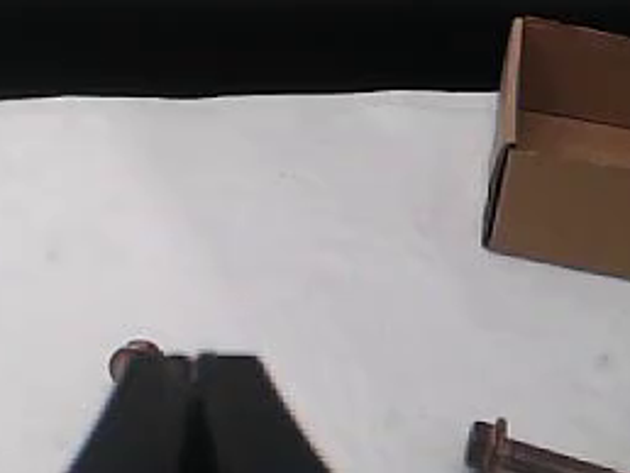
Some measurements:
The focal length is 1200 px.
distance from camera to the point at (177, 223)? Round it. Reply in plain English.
Looks like 22 inches.
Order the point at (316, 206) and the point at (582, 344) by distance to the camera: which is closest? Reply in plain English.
The closer one is the point at (582, 344).
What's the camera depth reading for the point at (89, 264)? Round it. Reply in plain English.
About 20 inches.
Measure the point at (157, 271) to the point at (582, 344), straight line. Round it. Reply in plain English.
Around 7 inches, point to point.
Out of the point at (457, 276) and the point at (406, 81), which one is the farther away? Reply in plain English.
The point at (406, 81) is further.
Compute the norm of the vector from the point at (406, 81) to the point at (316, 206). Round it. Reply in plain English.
About 7 inches apart.
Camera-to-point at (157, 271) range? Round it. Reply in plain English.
It's roughly 20 inches from the lens.
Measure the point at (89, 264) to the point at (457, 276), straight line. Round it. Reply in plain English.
Somewhere around 6 inches.
